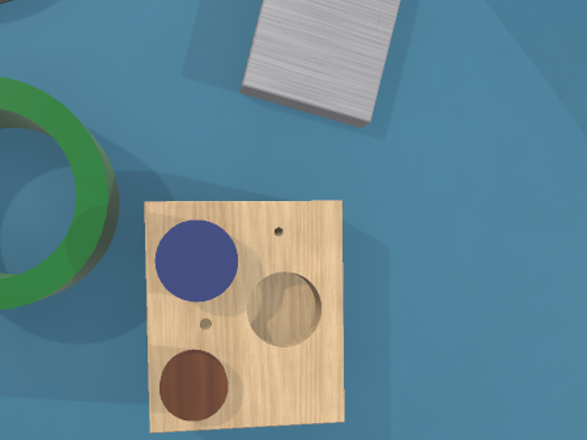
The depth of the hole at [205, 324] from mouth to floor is 1.1 cm.
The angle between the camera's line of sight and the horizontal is 80 degrees.
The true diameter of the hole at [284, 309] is 3.6 cm.
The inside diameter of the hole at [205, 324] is 0.5 cm.
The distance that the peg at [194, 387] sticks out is 1.1 cm.
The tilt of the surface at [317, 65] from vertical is 90 degrees.
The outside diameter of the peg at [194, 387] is 3.1 cm.
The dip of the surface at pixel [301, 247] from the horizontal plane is 0 degrees.
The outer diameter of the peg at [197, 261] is 3.6 cm.
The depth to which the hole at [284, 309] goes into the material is 1.5 cm.
